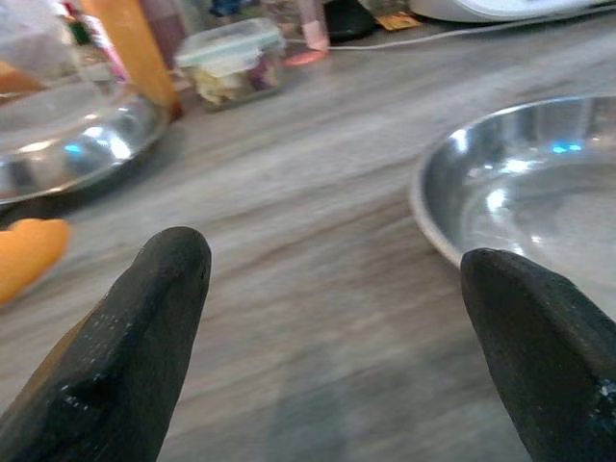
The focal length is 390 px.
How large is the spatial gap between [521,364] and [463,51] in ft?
1.30

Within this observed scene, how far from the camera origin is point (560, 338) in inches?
2.51

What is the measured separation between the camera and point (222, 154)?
31.2 centimetres

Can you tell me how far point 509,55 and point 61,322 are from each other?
1.323 feet

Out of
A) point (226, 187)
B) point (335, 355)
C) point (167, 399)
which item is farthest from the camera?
point (226, 187)

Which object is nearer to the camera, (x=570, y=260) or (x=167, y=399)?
(x=167, y=399)

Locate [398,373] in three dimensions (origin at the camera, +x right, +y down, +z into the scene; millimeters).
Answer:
(28, 47, 128)

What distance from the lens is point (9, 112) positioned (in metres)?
0.32

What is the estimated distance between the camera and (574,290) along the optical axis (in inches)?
2.84

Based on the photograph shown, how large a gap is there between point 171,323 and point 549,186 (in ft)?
0.59

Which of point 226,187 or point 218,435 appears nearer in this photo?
point 218,435

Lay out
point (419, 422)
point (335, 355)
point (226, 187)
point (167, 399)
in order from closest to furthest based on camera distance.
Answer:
point (167, 399) < point (419, 422) < point (335, 355) < point (226, 187)

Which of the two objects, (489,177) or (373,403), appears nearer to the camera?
(373,403)

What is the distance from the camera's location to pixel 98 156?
0.946 feet

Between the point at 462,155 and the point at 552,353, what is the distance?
0.13 meters

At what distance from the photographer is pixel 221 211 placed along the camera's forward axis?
0.24 meters

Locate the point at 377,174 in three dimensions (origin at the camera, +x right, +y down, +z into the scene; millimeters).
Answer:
(39, -33, 234)

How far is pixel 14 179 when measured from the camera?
0.28 m

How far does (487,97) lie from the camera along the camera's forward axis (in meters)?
0.29

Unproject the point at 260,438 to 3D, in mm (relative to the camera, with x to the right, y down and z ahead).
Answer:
(-16, 65, 122)

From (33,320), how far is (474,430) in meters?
0.20

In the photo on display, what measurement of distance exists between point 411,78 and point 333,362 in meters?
0.31

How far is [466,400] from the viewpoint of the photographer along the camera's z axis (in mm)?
116
